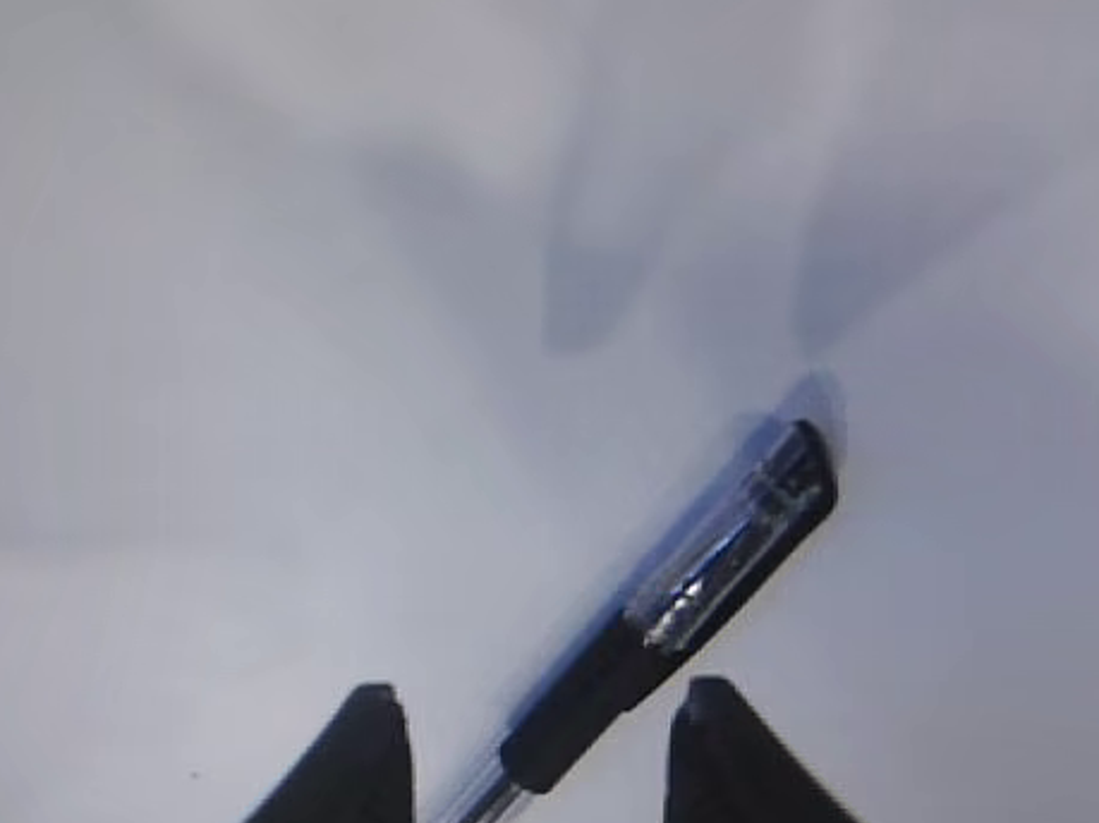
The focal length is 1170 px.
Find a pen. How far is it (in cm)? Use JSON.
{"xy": [671, 611], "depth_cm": 16.5}
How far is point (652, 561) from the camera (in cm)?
16.9
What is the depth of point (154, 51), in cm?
14.5
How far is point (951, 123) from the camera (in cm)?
14.6
